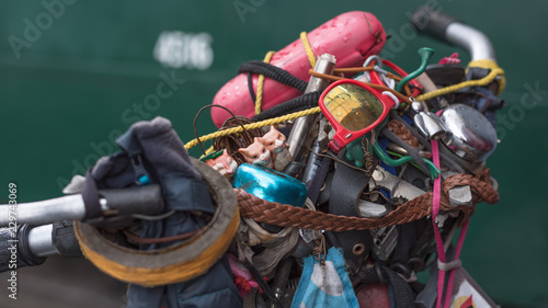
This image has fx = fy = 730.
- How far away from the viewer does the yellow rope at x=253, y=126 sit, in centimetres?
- roughly 67.3 cm
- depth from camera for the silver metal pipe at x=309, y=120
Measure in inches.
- roughly 27.2 in
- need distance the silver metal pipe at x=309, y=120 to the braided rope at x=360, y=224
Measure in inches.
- roughly 4.4 in
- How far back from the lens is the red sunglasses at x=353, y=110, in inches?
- roughly 26.4 in
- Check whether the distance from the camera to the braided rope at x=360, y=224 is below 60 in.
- yes
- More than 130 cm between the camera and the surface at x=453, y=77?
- no
